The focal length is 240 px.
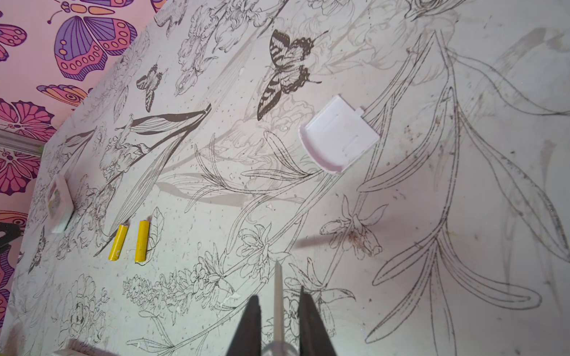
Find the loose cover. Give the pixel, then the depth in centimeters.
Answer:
(340, 134), 17.8 centimeters

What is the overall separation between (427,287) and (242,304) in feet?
0.429

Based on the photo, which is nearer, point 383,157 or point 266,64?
point 383,157

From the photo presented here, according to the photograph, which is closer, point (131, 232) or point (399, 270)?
point (399, 270)

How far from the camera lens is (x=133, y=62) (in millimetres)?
440

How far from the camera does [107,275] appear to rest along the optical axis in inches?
12.48

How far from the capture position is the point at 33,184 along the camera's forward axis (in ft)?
2.205

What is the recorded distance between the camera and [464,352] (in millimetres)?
121

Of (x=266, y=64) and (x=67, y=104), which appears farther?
(x=67, y=104)

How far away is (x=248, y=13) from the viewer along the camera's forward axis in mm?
277

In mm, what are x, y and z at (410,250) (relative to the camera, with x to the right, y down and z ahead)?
(71, 38, 141)

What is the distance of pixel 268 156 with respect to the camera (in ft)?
0.698

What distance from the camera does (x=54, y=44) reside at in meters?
0.479

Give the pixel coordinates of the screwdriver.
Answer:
(278,297)

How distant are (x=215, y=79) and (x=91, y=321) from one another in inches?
12.95

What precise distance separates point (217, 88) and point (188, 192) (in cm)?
11.6

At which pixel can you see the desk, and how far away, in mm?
[501, 71], 136 mm

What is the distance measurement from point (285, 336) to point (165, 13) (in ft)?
1.642

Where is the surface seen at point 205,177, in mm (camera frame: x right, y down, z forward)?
(-84, -1, 254)

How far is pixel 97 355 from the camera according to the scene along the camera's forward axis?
11.35 inches
